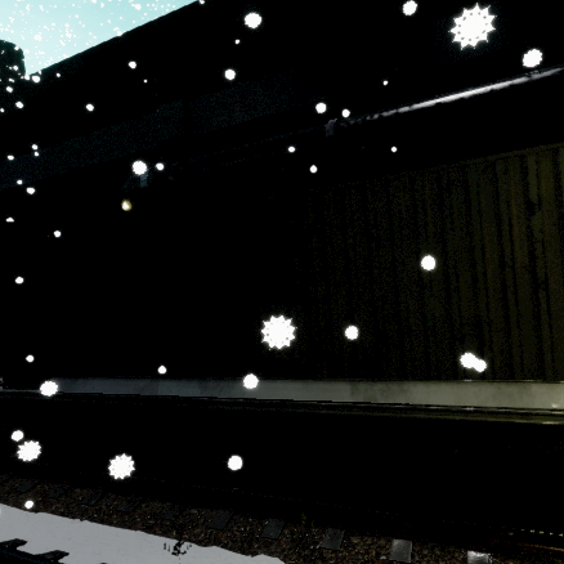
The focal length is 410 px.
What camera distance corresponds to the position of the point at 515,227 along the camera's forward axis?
13.9 feet

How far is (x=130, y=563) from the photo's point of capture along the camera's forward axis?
4631 millimetres

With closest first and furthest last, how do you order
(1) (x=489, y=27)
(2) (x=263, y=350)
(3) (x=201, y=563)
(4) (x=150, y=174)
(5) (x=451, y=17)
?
(1) (x=489, y=27) → (3) (x=201, y=563) → (2) (x=263, y=350) → (5) (x=451, y=17) → (4) (x=150, y=174)

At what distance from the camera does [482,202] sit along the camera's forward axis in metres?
4.38

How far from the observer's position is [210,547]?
4.90 m

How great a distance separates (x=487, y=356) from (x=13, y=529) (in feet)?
21.4

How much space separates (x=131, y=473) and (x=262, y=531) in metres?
3.08

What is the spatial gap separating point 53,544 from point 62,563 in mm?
1158

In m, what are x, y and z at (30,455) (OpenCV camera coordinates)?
(-1.98, 1.37, 3.29)

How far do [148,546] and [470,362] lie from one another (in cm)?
435

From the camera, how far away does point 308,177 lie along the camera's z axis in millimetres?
9278

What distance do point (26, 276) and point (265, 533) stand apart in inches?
240

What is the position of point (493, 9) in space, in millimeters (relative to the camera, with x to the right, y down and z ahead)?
(4401, -5615, 8500)

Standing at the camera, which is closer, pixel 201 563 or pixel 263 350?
pixel 201 563

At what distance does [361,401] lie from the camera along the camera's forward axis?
477 centimetres

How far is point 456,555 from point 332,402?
6.54 feet

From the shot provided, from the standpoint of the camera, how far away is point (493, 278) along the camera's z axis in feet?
14.2

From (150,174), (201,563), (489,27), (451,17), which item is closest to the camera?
(489,27)

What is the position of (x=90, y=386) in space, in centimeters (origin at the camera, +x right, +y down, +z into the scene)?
(-309, 172, 678)

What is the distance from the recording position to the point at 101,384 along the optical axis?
671cm

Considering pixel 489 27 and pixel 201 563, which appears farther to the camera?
pixel 201 563

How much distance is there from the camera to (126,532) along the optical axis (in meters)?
5.42

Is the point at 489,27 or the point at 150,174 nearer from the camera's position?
the point at 489,27
